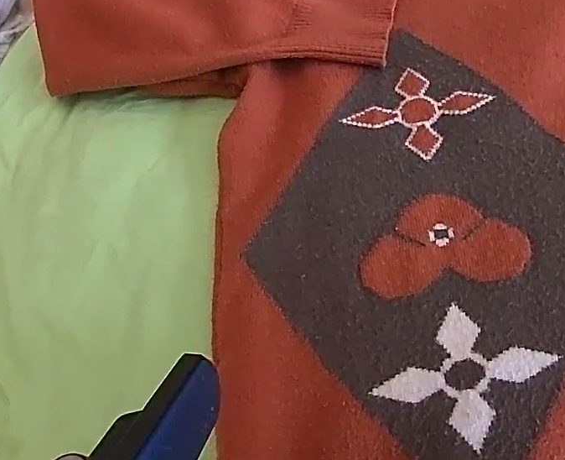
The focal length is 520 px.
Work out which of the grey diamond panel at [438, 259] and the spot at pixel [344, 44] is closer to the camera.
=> grey diamond panel at [438, 259]
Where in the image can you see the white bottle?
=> Not in frame.
